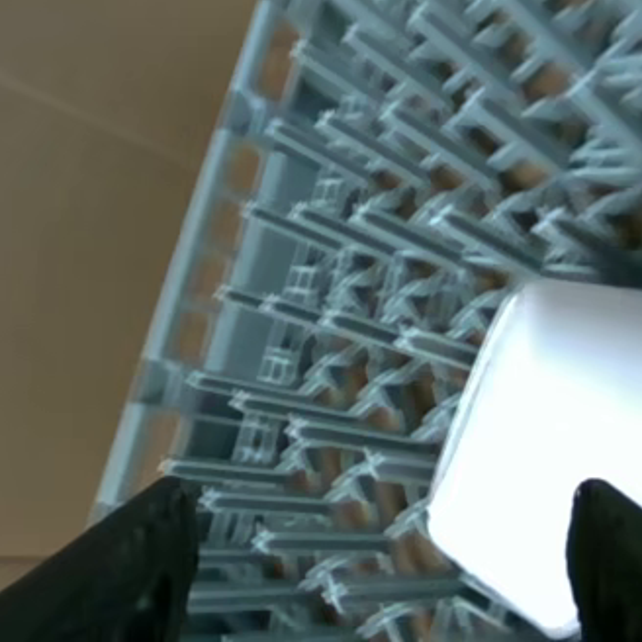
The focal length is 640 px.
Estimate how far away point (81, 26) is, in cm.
52.7
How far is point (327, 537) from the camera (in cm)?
35.7
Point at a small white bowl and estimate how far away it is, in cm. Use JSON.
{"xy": [574, 404], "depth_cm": 17.9}
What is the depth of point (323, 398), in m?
0.410
